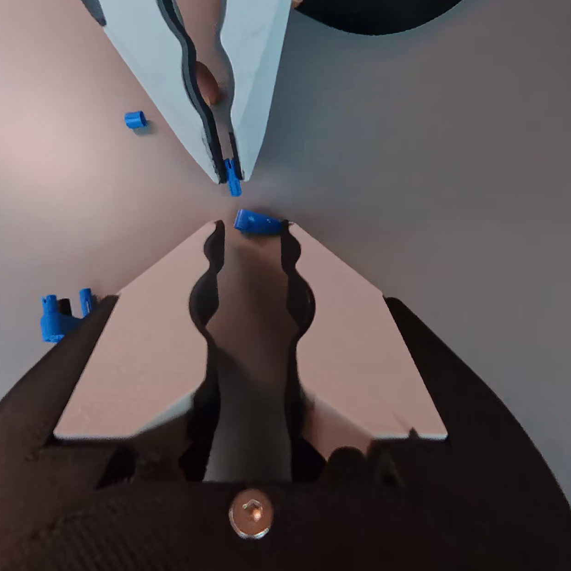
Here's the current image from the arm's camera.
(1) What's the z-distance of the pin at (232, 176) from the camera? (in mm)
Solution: 147 mm
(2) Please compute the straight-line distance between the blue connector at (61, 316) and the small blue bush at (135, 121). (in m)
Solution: 0.100 m
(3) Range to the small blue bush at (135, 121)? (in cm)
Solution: 16.8 cm
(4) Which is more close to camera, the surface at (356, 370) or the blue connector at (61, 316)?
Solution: The surface at (356, 370)
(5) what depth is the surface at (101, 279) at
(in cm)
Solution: 15.8 cm
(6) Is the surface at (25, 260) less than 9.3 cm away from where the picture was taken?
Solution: Nope
